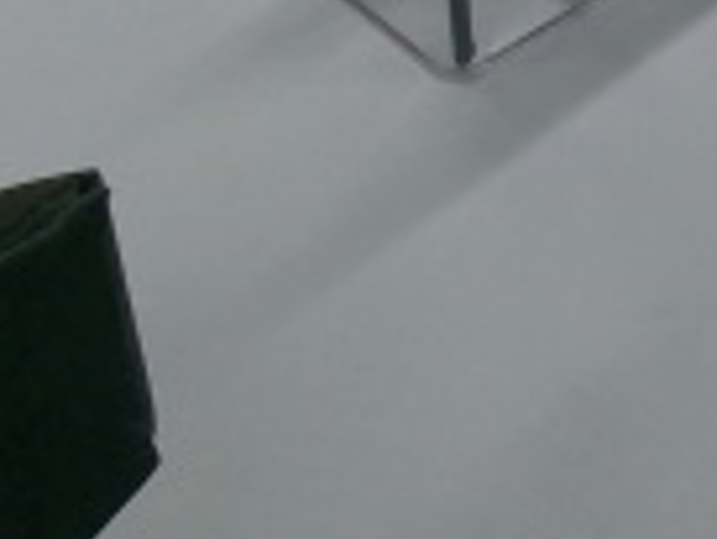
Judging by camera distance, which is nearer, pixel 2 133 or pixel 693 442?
pixel 693 442

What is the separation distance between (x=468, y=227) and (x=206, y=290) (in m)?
0.056

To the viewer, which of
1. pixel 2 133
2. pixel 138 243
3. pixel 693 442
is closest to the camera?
pixel 693 442

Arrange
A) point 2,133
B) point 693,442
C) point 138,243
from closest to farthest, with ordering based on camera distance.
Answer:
point 693,442 → point 138,243 → point 2,133

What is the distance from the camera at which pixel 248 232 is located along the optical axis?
0.255 m

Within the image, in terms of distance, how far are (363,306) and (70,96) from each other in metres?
0.091

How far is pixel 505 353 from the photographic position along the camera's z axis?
0.753 ft

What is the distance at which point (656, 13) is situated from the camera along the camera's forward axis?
0.943ft

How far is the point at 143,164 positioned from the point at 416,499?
10.3 cm

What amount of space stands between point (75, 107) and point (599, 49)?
12.3cm

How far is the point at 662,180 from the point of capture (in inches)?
9.99

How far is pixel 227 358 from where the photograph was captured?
23.6 cm

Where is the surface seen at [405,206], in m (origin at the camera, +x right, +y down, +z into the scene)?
(0.011, -0.014, 0.255)

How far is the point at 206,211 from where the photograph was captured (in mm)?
259

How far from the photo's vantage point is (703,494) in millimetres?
206

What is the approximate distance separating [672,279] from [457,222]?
0.048 m

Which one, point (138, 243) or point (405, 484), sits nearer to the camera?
point (405, 484)

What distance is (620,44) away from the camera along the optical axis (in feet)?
0.923

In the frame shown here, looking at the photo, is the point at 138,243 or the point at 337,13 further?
the point at 337,13

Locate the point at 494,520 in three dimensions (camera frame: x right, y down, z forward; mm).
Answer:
(25, 46, 208)

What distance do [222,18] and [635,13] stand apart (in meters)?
0.103

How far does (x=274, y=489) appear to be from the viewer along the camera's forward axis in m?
0.217

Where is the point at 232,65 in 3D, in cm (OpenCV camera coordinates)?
(-2.8, -4.8, 28.6)
